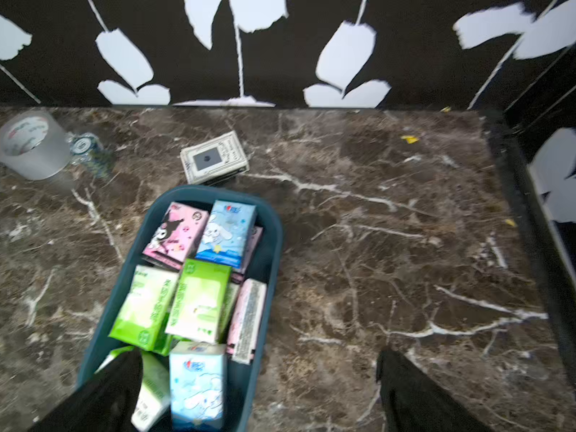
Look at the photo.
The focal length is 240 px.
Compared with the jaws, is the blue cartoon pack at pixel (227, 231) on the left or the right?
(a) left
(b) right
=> (a)
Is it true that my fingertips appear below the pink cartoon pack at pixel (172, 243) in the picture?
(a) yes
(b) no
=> (a)
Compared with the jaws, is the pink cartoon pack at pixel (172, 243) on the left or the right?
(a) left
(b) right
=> (a)
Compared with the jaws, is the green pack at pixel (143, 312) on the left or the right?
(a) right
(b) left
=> (b)
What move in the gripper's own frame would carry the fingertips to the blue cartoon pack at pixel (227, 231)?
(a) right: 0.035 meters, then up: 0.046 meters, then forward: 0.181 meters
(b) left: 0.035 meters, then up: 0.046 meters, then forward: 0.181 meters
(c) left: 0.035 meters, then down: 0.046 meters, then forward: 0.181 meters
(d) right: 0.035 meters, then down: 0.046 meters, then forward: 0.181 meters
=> (c)
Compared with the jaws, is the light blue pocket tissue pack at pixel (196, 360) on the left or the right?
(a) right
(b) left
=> (b)
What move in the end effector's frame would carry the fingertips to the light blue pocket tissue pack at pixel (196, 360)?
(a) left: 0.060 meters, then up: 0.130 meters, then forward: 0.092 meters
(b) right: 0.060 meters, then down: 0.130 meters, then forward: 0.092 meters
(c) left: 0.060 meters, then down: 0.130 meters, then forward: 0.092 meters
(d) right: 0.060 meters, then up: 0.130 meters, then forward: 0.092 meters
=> (c)
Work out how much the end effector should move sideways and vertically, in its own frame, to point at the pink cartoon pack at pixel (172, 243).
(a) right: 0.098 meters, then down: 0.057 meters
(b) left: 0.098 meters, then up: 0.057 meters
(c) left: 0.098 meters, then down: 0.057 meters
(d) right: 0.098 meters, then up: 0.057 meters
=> (c)
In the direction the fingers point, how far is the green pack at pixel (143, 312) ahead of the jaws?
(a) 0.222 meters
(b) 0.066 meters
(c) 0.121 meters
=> (c)
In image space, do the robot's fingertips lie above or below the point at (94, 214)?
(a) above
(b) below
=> (b)
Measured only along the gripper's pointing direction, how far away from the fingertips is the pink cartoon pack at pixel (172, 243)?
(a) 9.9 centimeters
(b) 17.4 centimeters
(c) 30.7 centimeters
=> (b)
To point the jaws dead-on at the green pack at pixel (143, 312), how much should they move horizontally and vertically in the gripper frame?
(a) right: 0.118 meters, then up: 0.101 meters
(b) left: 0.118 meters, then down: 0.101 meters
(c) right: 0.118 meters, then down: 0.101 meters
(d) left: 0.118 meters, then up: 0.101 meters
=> (b)
